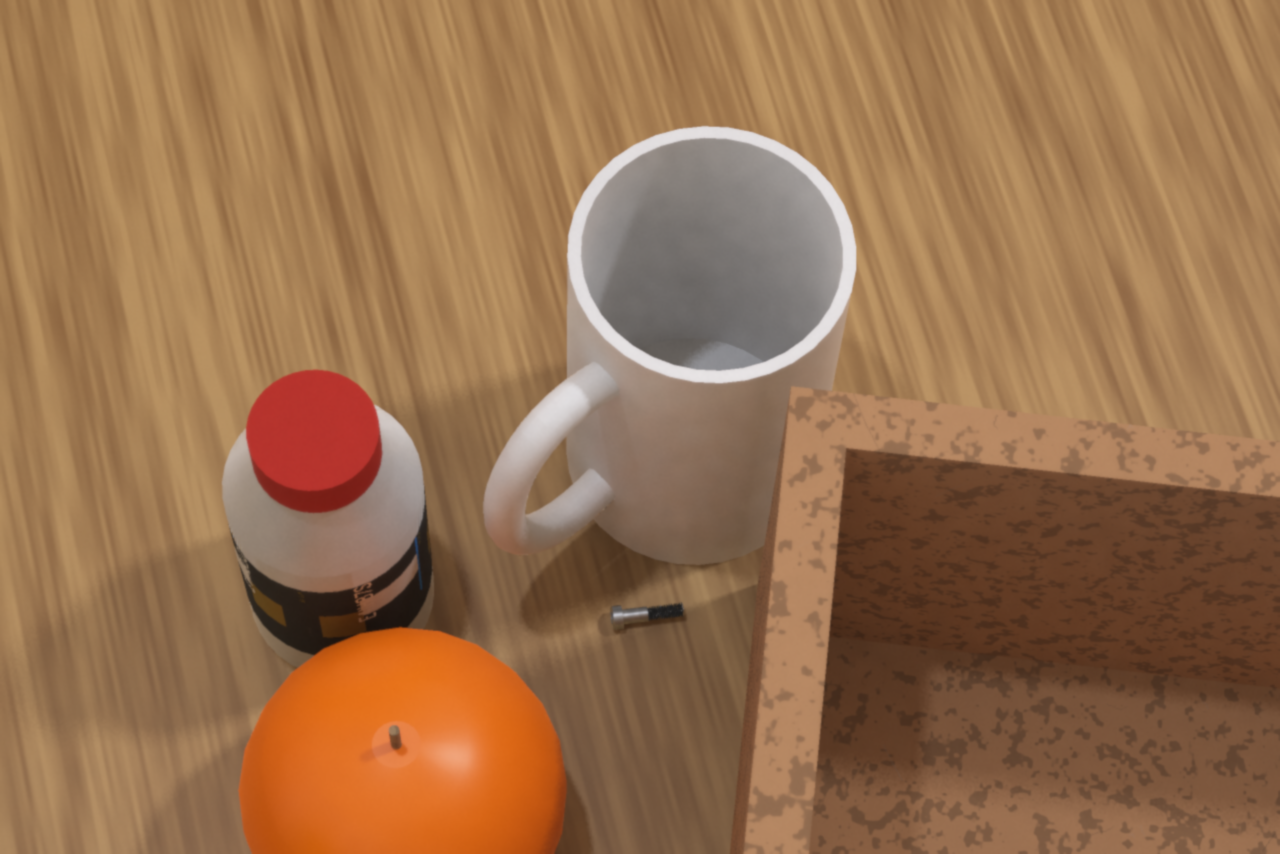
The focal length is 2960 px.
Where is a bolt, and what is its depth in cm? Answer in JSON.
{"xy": [643, 614], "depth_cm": 75.2}
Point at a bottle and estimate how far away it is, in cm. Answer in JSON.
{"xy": [327, 516], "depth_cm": 67.4}
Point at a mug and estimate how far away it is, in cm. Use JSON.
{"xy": [692, 295], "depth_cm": 76.3}
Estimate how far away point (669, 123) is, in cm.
81.7
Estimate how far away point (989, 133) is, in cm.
81.8
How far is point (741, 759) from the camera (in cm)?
72.0
